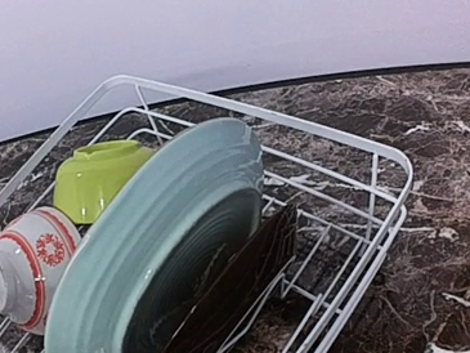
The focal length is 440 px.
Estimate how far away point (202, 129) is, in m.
0.21
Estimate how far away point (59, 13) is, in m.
0.48
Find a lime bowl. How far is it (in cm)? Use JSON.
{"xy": [94, 175], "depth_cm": 34.8}
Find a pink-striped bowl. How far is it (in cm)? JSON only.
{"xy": [23, 268], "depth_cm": 32.4}
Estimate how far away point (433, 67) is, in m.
0.44
